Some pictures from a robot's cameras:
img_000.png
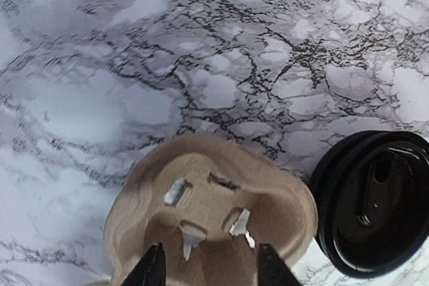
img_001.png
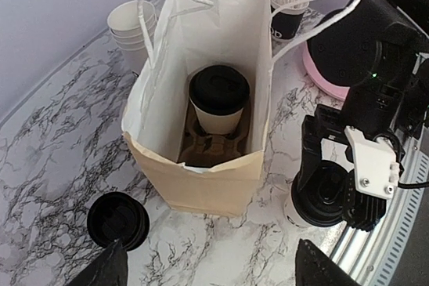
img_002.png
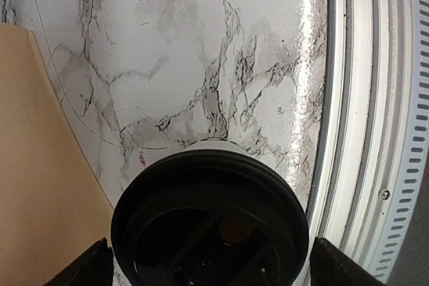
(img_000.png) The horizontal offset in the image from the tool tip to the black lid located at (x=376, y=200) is 10.2 centimeters to the right.
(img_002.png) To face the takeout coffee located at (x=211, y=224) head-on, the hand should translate 0.0 centimeters to the right and 1.6 centimeters up.
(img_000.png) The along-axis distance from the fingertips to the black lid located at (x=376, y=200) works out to 4.0 centimeters.
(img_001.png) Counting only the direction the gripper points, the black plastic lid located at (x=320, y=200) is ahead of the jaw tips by 16.4 centimeters.
